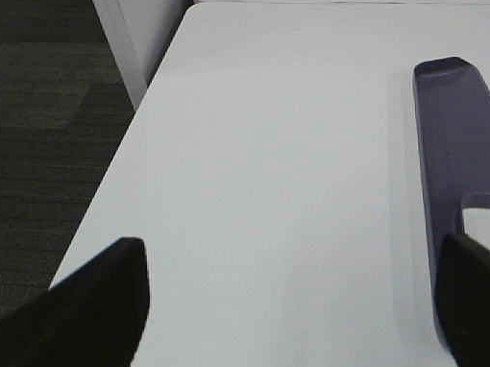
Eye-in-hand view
Fingertips to the dustpan @ <466, 147>: how far? In cm, please. -> 40.6 cm
